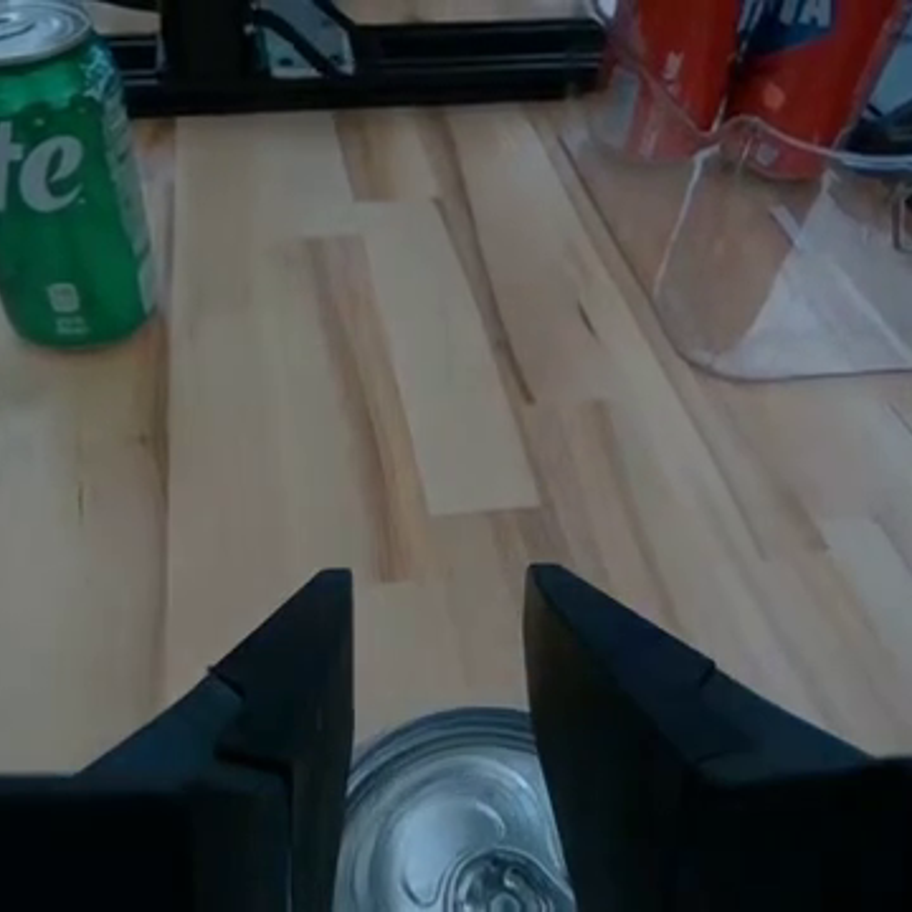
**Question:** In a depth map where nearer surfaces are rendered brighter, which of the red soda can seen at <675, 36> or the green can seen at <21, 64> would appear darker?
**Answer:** the red soda can

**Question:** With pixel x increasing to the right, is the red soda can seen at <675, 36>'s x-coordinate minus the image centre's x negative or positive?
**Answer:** positive

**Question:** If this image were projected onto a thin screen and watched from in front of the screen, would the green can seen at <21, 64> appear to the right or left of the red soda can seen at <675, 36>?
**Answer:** left

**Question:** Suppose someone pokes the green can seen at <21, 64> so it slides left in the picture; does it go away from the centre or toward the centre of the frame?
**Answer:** away from the centre

